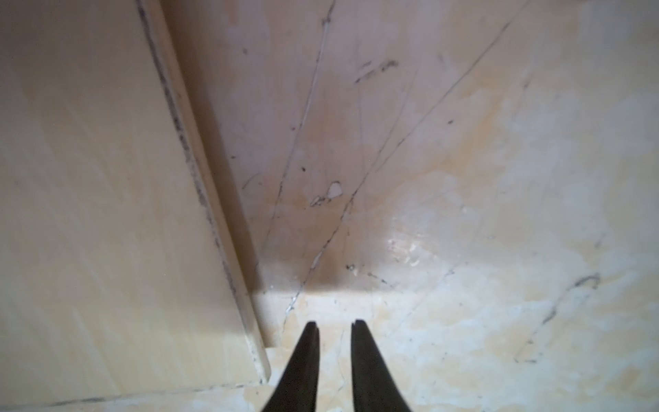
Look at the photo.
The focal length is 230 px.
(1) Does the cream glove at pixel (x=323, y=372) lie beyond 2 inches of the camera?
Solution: Not in frame
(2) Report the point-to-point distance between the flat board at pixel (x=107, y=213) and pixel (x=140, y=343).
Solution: 2.7 inches
